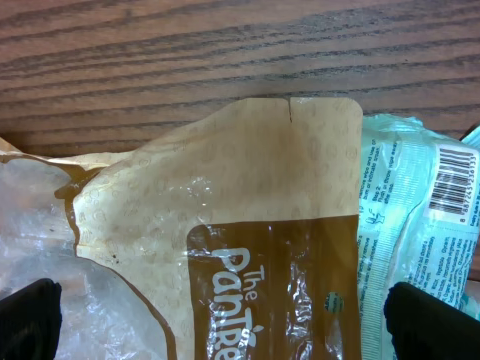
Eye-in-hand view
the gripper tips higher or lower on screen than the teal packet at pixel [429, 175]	lower
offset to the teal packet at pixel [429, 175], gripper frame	right 7.4 centimetres; up 2.2 centimetres; forward 3.9 centimetres
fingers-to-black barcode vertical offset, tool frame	up 2.1 centimetres
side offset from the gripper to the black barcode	right 8.2 centimetres
